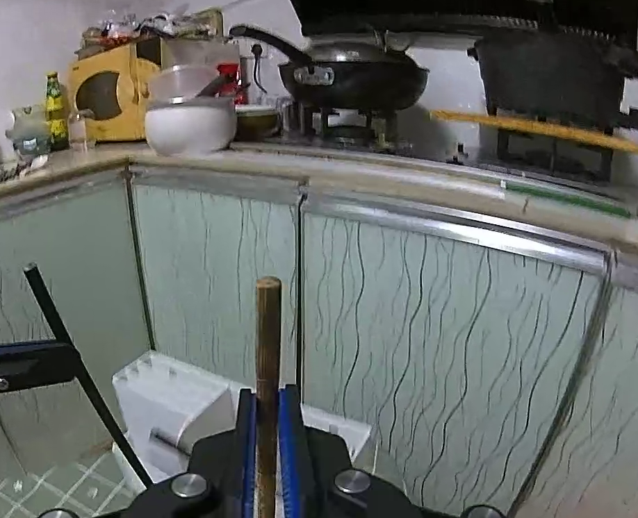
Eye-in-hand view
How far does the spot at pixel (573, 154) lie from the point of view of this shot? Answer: Around 68.1 centimetres.
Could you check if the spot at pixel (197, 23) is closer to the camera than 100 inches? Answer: yes
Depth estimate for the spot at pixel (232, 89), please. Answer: Roughly 78.4 centimetres.
